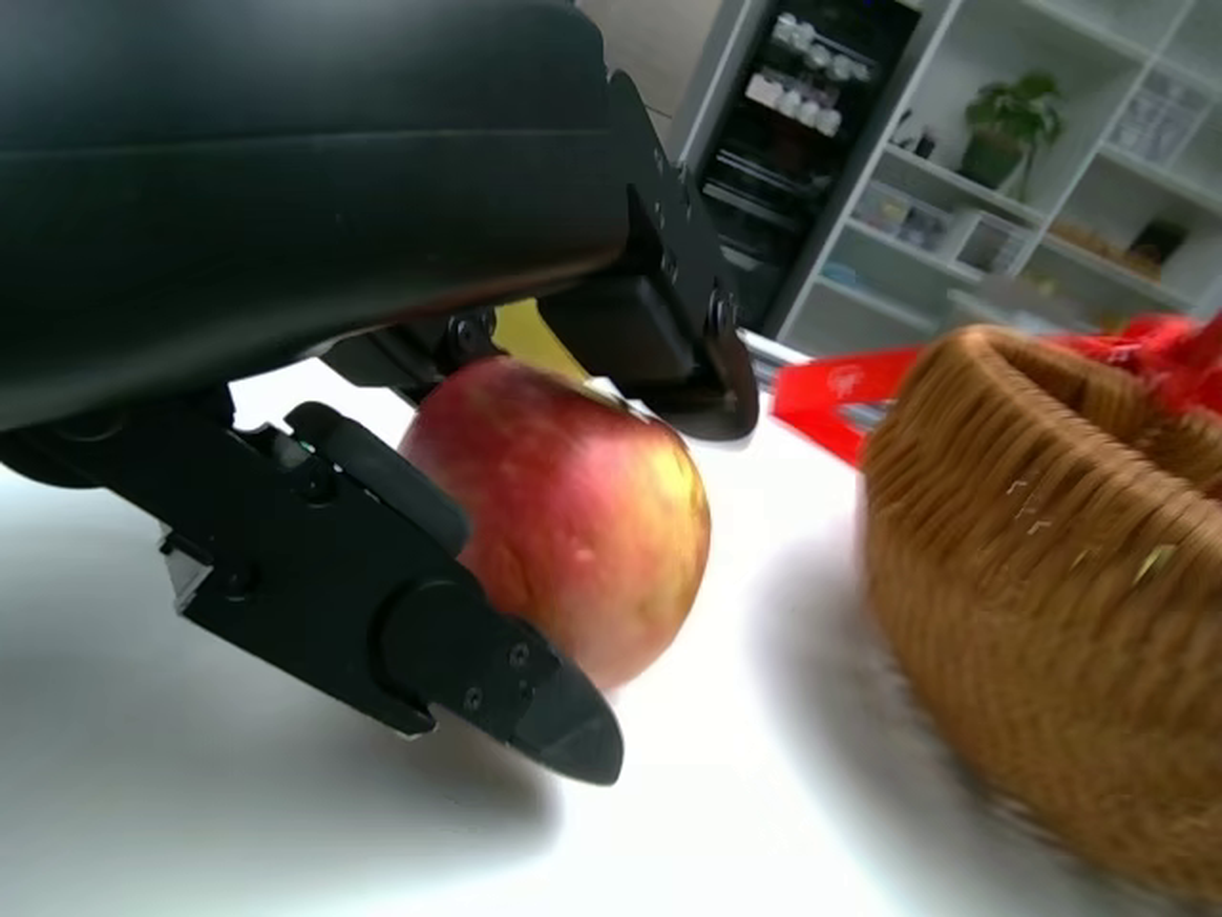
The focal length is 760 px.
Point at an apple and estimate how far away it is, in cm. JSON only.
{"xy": [579, 488], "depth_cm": 12.8}
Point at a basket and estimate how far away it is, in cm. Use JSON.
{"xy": [1045, 520], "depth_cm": 14.0}
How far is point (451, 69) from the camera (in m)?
0.07
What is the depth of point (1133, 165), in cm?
339.3
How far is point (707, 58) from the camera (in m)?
3.10
